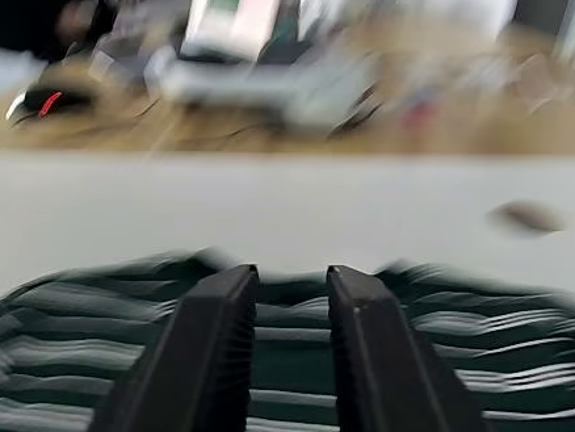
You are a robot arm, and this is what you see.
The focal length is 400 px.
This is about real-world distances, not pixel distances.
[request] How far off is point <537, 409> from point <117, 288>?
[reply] 9.3 inches
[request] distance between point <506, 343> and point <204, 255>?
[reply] 7.5 inches
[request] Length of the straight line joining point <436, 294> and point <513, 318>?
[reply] 1.7 inches
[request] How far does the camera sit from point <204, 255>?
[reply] 10.6 inches
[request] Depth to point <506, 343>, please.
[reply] 8.0 inches
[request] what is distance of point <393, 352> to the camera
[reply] 2.4 inches
